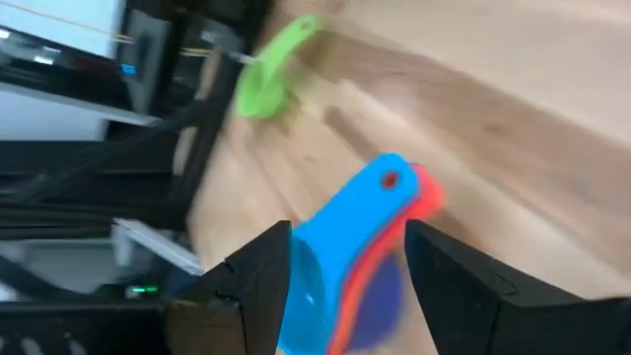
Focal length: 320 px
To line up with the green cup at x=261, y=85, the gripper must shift left.
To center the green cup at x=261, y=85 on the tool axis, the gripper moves 8 cm to the left and 3 cm up.
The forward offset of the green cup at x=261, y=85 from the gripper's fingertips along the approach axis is 27 cm.
